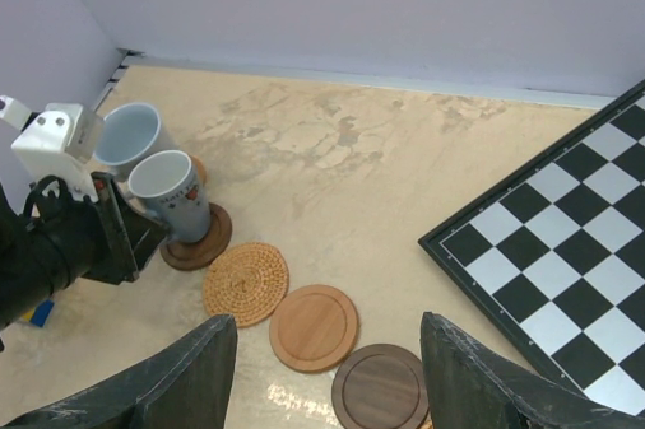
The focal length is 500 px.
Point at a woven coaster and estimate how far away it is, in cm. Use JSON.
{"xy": [247, 279], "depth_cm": 53.3}
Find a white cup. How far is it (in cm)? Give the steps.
Position in the image: (162, 181)
Edge pixels: (144, 159), (208, 227)
Apparent size = √((208 - 144)² + (227 - 159)²) = 93 px
Actual size ≈ 9.6 cm
Distance = focal length × actual size / apparent size = 500 × 9.6 / 93 = 51.6 cm
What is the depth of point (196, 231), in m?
0.549
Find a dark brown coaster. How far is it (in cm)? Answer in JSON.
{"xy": [377, 390], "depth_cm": 44.6}
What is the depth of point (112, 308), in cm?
56.5
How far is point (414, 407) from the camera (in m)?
0.432
